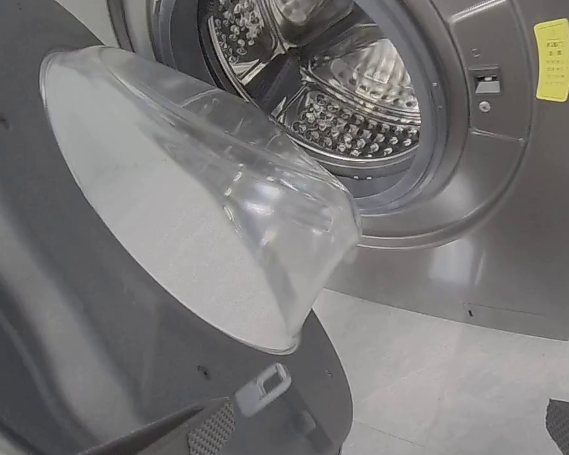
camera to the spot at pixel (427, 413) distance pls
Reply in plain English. The z-distance from the camera to the spot at pixel (427, 413) is 475 millimeters.
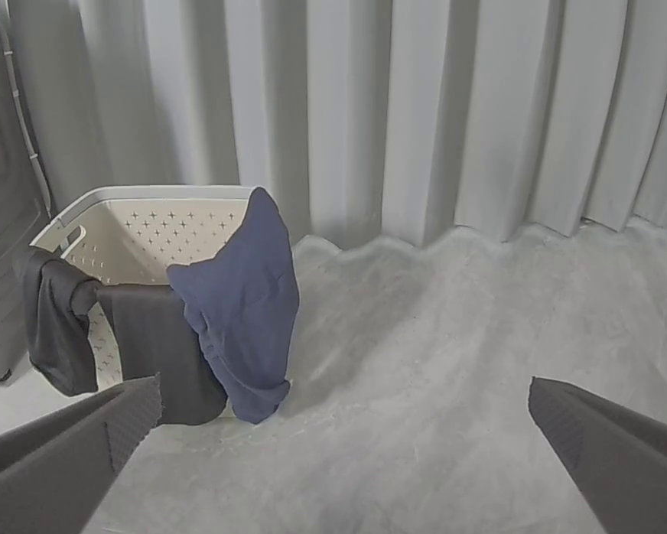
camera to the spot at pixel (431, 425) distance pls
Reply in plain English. The z-distance from the camera to the spot at pixel (431, 425) is 709 millimeters.
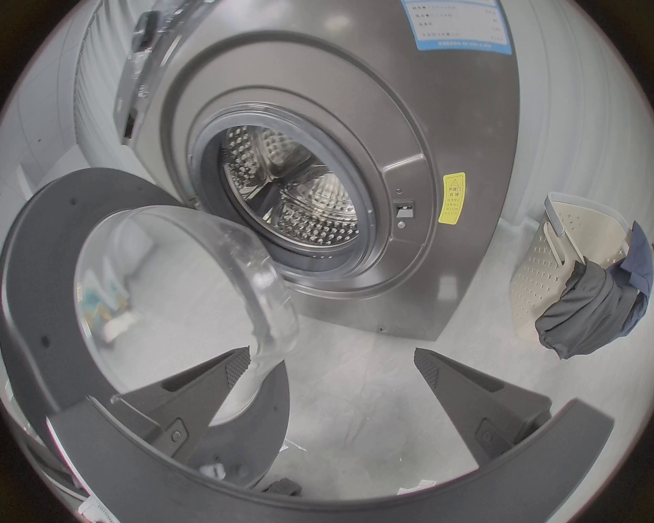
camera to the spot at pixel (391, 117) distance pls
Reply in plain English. The z-distance from the camera to the spot at pixel (391, 117) is 109 millimeters.
